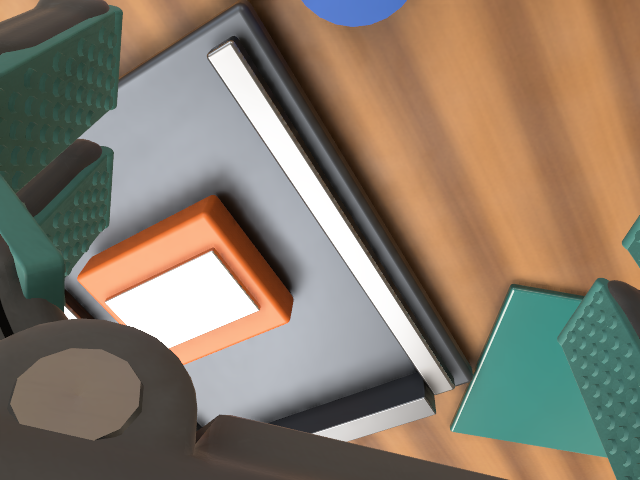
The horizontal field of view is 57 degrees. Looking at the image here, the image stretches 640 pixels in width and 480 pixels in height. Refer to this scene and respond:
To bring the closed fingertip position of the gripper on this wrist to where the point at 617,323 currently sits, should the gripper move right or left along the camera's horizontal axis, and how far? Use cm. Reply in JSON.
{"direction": "right", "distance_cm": 5.2}

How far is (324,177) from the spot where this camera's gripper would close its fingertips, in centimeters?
16.3

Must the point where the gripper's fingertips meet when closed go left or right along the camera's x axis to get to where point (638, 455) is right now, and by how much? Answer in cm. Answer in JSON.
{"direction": "right", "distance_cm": 4.8}

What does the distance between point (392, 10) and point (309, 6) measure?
34 millimetres

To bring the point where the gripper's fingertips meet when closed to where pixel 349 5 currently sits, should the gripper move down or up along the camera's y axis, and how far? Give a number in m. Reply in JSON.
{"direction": "up", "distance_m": 0.087}

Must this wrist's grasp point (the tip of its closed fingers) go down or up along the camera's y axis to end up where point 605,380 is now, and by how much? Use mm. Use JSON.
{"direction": "down", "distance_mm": 39}

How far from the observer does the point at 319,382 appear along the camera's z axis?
37.6 centimetres

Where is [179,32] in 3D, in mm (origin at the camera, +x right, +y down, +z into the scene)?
(-66, -98, 274)

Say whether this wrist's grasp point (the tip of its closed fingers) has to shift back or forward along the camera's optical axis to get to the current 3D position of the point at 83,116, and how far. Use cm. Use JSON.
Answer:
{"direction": "back", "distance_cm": 2.4}

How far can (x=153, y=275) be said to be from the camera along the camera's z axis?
1.013 ft

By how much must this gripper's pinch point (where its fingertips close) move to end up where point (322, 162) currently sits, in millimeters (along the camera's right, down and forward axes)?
(-10, -29, 162)

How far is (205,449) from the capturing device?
0.042m

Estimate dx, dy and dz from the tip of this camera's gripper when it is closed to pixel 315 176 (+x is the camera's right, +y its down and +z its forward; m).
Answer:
(-0.013, -0.021, 0.155)

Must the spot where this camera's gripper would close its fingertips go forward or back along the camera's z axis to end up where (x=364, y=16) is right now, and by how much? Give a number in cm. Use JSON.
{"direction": "forward", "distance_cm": 11.4}

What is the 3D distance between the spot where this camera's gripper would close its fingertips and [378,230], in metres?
0.183

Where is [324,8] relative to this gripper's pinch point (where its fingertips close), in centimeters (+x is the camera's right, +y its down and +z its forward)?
(-0.9, -8.6, 11.4)

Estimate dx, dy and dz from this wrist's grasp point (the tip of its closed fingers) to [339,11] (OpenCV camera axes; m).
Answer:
(-0.003, -0.085, 0.114)

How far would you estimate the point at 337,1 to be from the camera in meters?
0.239
